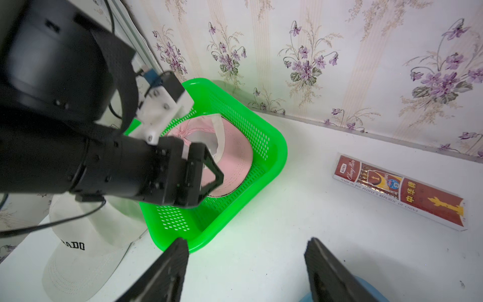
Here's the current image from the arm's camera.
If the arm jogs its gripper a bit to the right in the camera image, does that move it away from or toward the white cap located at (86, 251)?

away from

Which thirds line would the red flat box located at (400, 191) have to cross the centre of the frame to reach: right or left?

left

